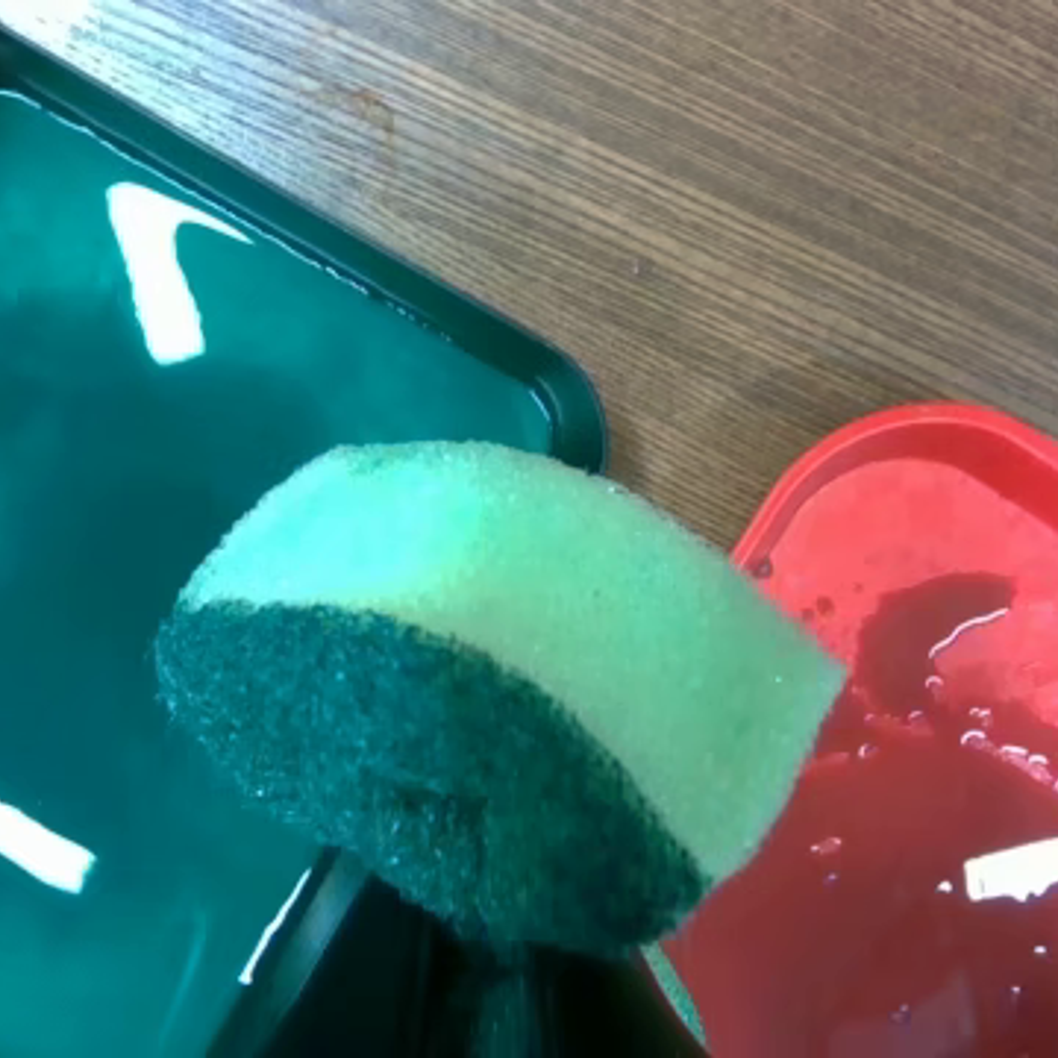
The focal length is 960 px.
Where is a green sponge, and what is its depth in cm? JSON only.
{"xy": [483, 674], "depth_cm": 6.3}
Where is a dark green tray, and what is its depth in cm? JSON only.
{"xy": [33, 336], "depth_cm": 23.8}
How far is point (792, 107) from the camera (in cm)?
23.8
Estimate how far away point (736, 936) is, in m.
0.265
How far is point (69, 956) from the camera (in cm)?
26.1
